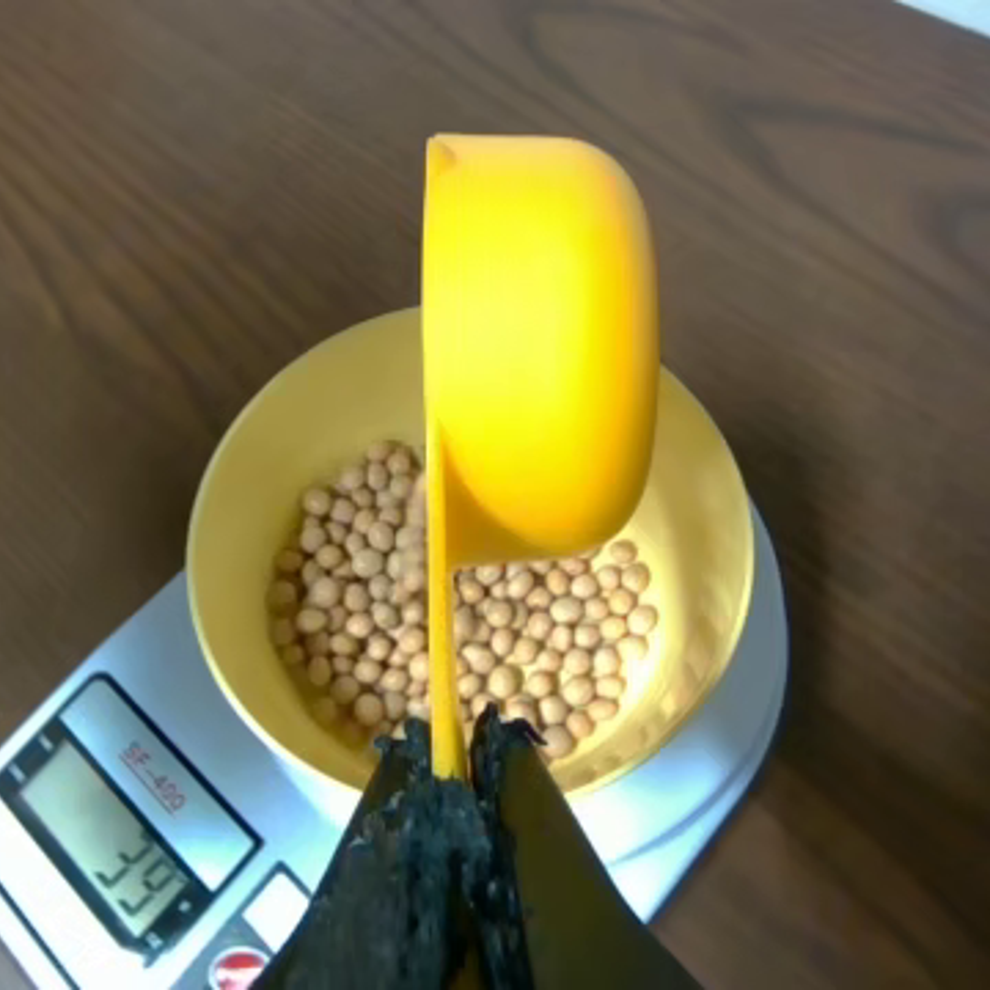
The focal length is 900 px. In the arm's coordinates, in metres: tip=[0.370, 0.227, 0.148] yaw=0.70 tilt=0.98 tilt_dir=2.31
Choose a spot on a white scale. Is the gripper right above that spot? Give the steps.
White scale: pixel (138, 842)
Spot straight below the gripper: (461, 945)
Gap right in the picture ≈ -0.081 m
Gap up in the picture ≈ 0.021 m
Picture right, in the arm's axes = (cos(yaw), sin(yaw)) = (cos(0.70), sin(0.70)) = (0.765, 0.644)
Picture up, in the arm's axes = (-sin(yaw), cos(yaw)) = (-0.644, 0.765)
Move = gap right × picture right + gap up × picture up = -0.081 × (0.765, 0.644) + 0.021 × (-0.644, 0.765) = (-0.075, -0.036) m
Goal = tip + move = (0.370, 0.227) + (-0.075, -0.036) = (0.295, 0.191) m
Distance to move = √((-0.075)² + (-0.036)²) = 0.083 m
Lined up (within 0.02 m)? 0.083 ≥ 0.02, so no
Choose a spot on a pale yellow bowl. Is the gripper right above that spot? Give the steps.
Pale yellow bowl: pixel (339, 402)
Spot straight below the gripper: (461, 945)
Gap right in the picture ≈ -0.028 m
Gap up in the picture ≈ 0.114 m
Picture right, in the arm's axes = (cos(yaw), sin(yaw)) = (cos(0.70), sin(0.70)) = (0.765, 0.644)
Picture up, in the arm's axes = (-sin(yaw), cos(yaw)) = (-0.644, 0.765)
Move = gap right × picture right + gap up × picture up = -0.028 × (0.765, 0.644) + 0.114 × (-0.644, 0.765) = (-0.095, 0.069) m
Goal = tip + move = (0.370, 0.227) + (-0.095, 0.069) = (0.275, 0.296) m
Distance to move = √((-0.095)² + 0.069²) = 0.117 m
Lined up (within 0.02 m)? 0.117 ≥ 0.02, so no
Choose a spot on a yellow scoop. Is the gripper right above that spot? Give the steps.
Yellow scoop: pixel (540, 339)
Spot straight below the gripper: (461, 945)
Gap right in the picture ≈ 0.013 m
Gap up in the picture ≈ 0.051 m
Picture right, in the arm's axes = (cos(yaw), sin(yaw)) = (cos(0.70), sin(0.70)) = (0.765, 0.644)
Picture up, in the arm's axes = (-sin(yaw), cos(yaw)) = (-0.644, 0.765)
Move = gap right × picture right + gap up × picture up = 0.013 × (0.765, 0.644) + 0.051 × (-0.644, 0.765) = (-0.023, 0.047) m
Goal = tip + move = (0.370, 0.227) + (-0.023, 0.047) = (0.347, 0.274) m
Distance to move = √((-0.023)² + 0.047²) = 0.052 m
Lined up (within 0.02 m)? 0.052 ≥ 0.02, so no
